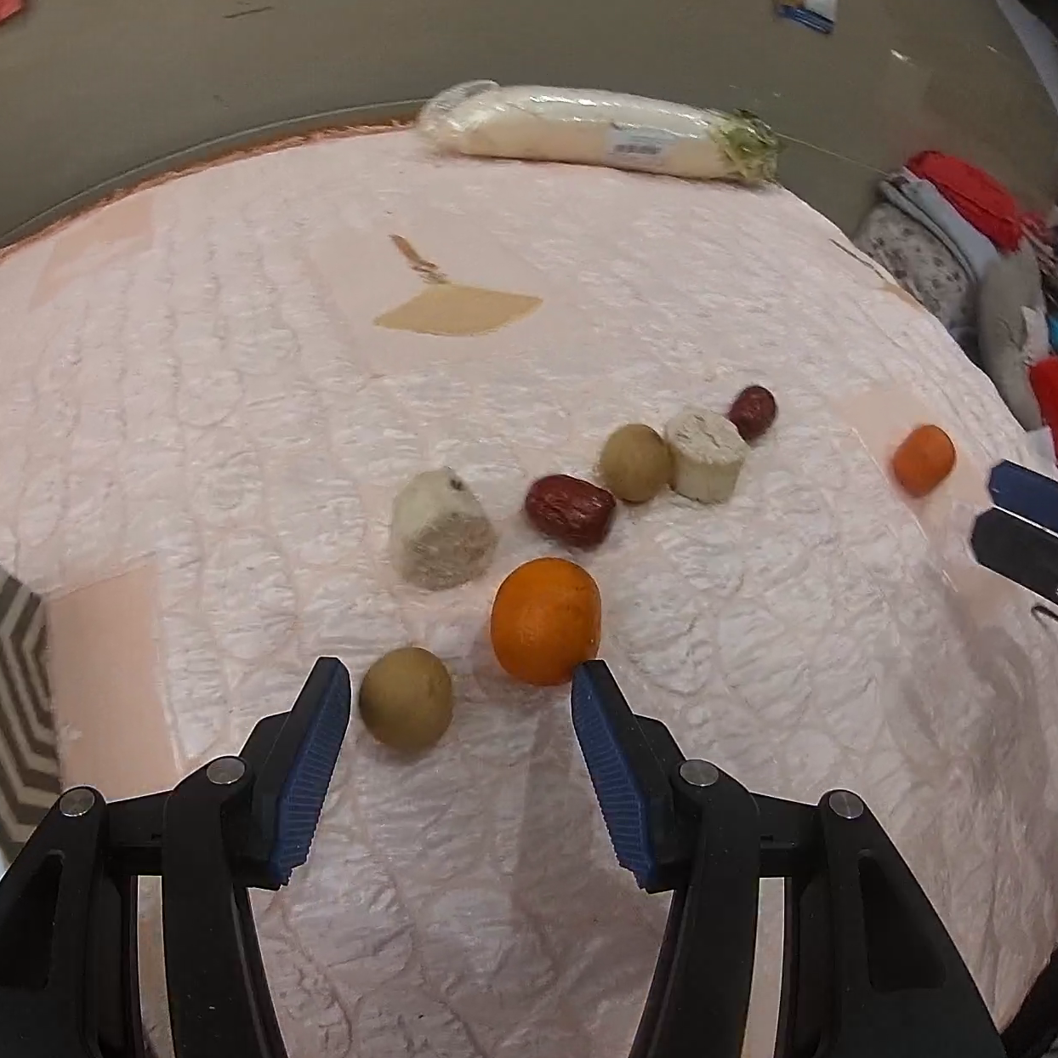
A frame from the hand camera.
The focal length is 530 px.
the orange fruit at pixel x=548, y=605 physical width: 0.027 metres
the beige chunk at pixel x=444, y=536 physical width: 0.028 metres
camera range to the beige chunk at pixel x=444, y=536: 0.137 metres
